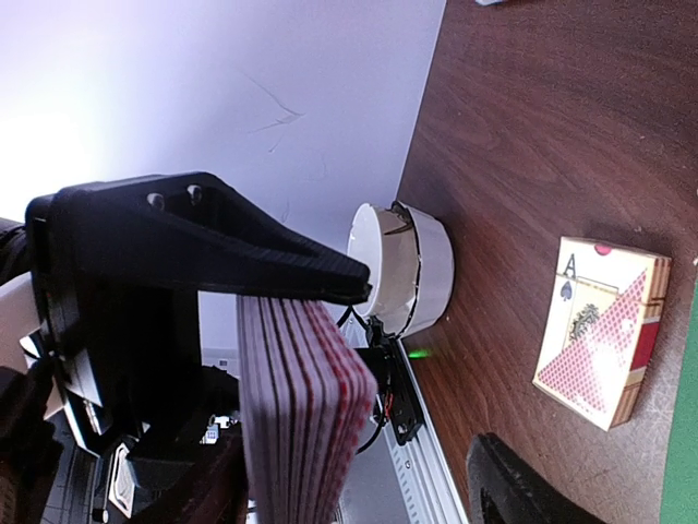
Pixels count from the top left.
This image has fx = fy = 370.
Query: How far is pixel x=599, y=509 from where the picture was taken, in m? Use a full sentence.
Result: Seen from the camera, pixel x=599, y=509 lies at a depth of 0.150 meters.
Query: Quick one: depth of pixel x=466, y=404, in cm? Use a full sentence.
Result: Seen from the camera, pixel x=466, y=404 lies at a depth of 30.7 centimeters.
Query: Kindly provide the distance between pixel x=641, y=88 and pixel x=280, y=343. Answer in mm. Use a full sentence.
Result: Measured in 3D, the distance from pixel x=641, y=88 to pixel x=280, y=343 is 215 millimeters.
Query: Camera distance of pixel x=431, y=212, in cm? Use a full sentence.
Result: Seen from the camera, pixel x=431, y=212 lies at a depth of 39.6 centimeters.
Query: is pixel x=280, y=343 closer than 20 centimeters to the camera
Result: Yes
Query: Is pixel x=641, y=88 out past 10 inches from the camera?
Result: No
